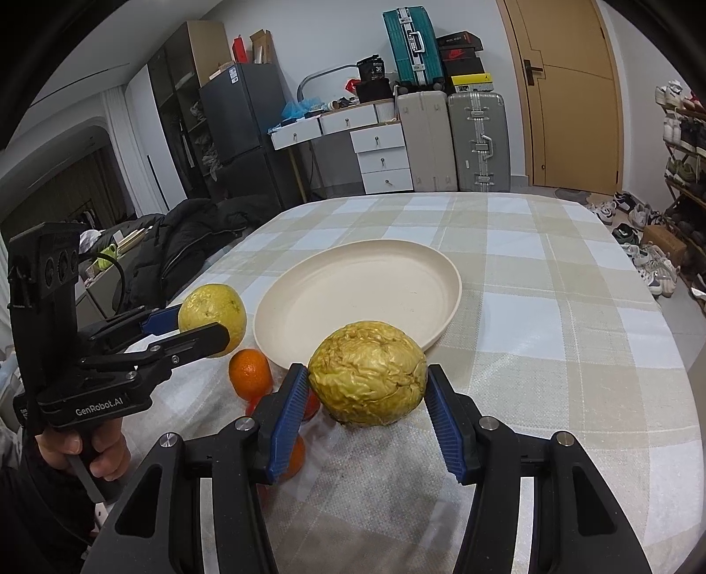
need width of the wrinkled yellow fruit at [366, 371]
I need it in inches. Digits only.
1.7
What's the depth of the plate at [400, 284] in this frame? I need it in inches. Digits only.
11.3
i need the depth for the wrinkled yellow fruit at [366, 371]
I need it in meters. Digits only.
0.095
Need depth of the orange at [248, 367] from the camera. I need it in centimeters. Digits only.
18.8
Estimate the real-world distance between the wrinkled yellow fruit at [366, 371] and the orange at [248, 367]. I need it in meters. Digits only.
0.131
